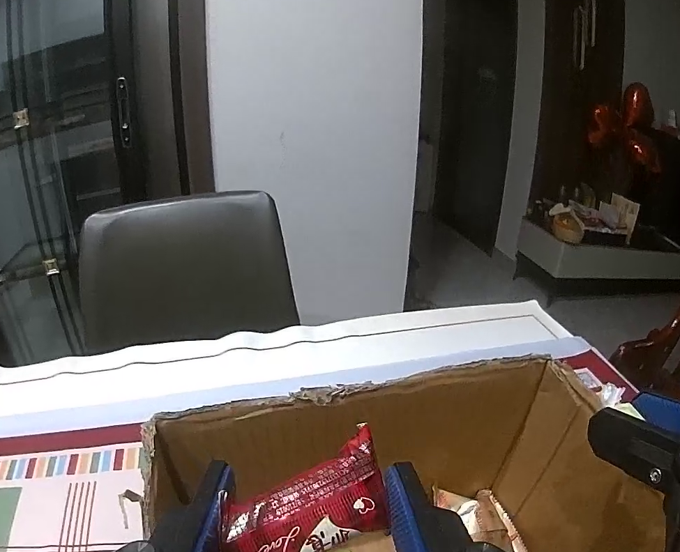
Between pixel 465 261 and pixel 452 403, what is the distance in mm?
2547

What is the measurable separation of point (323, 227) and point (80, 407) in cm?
96.0

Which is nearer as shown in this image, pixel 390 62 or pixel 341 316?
pixel 390 62

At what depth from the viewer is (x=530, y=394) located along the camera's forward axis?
0.799 ft

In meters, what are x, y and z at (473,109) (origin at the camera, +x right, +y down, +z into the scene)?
(0.945, -1.213, 2.799)

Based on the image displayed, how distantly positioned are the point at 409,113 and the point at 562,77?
145.9 centimetres

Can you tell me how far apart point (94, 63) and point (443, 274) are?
6.730 ft

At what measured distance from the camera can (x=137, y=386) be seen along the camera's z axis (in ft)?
1.38

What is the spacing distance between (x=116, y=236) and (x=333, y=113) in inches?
27.37

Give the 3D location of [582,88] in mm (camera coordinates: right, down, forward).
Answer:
(1358, -1133, 1994)

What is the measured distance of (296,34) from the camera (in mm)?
1016

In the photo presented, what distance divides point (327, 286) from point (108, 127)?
2.765 feet

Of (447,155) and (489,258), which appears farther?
(447,155)

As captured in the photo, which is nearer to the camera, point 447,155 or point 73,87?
point 73,87

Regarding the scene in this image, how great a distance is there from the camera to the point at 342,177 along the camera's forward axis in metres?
1.22

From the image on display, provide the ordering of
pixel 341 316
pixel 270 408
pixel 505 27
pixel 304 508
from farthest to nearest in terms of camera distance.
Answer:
pixel 505 27 > pixel 341 316 > pixel 270 408 > pixel 304 508

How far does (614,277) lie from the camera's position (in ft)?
7.07

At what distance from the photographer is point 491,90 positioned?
8.363ft

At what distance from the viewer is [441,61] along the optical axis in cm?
306.5

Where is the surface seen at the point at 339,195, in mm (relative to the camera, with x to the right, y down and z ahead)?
(0, -237, 1243)

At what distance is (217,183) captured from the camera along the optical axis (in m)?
1.13

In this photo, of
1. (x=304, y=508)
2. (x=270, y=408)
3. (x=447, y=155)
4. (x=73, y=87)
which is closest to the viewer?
(x=304, y=508)

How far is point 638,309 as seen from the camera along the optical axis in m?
2.27
